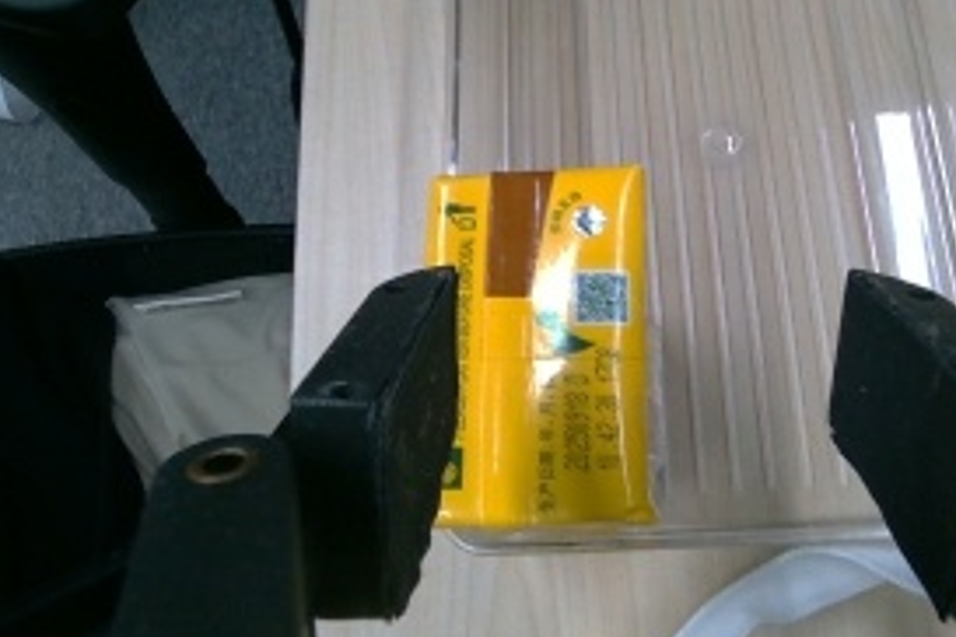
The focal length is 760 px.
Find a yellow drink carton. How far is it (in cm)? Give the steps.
Location: (544, 348)
Endpoints: (534, 172), (545, 525)
Span in pixels = √((545 - 534)² + (525 - 172)²) = 353 px
Actual span ≈ 6.1 cm
Distance = focal length × actual span / span in pixels = 760 × 6.1 / 353 = 13.1 cm
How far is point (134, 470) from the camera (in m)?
0.328
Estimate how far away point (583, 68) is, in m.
0.282
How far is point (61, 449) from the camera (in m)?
0.310
